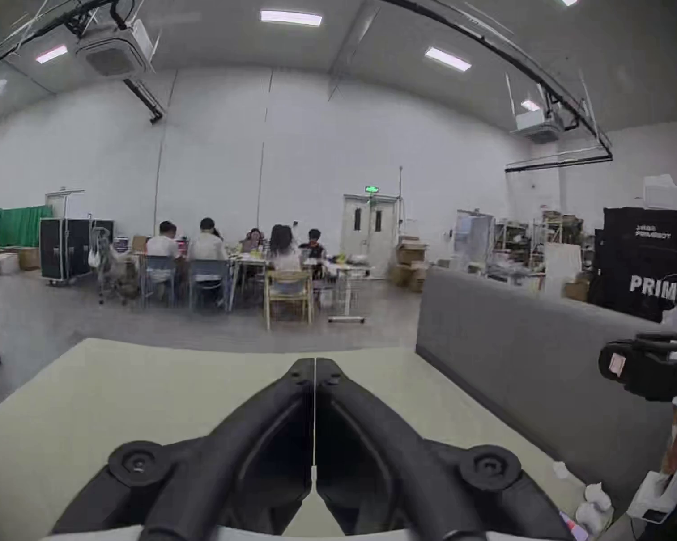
* **foreground pick, the pale green tabletop at (x=128, y=409) vs the surface at (x=290, y=86):** pale green tabletop at (x=128, y=409)
* **the surface at (x=335, y=261) distance from viewpoint (meters):** 3.49
* **measured depth of the surface at (x=471, y=80) (meters):** 4.96
* **distance between the surface at (x=471, y=80) and the pale green tabletop at (x=128, y=409) (meters):** 8.34
